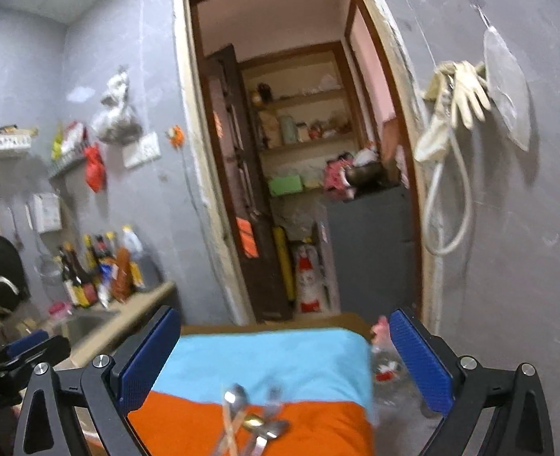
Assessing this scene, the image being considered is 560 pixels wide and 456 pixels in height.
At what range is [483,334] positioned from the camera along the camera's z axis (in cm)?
55.9

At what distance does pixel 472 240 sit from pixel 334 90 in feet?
5.39

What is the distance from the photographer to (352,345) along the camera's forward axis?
1.208ft

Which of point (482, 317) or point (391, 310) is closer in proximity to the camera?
point (482, 317)

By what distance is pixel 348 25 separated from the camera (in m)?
1.33

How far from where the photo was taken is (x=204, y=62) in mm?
807

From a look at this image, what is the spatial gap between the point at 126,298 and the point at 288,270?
1266 millimetres

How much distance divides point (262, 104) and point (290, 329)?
190.7cm

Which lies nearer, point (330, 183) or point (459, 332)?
point (459, 332)

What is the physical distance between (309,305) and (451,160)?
1436mm

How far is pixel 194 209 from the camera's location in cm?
81.7

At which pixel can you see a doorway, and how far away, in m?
(305, 187), 1.965 m

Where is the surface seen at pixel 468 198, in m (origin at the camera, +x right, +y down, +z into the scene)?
(0.540, -0.089, 0.567)

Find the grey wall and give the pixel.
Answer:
(508, 269)

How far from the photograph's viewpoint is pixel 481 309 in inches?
22.93

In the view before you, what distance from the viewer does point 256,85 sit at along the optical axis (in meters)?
1.94

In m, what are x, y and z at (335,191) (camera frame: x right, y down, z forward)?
(0.350, -0.234, 1.564)

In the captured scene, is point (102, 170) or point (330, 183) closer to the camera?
point (102, 170)

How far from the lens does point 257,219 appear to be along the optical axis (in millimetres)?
1612
